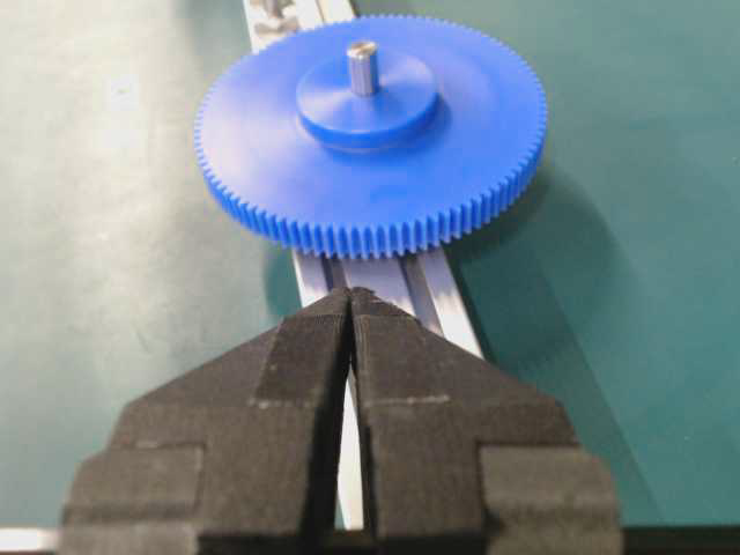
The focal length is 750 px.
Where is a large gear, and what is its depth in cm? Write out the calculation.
Location: (327, 170)
Opposite edges: (201, 168), (545, 106)
Size in the image = sqrt((545 - 201)^2 + (168 - 106)^2) = 350 px
True size: about 14.7 cm
Distance from the camera = focal length * true size / size in the image = 750 * 14.7 / 350 = 31.5 cm
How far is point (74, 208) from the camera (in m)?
0.382
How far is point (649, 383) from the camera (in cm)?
28.7
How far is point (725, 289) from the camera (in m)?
0.312
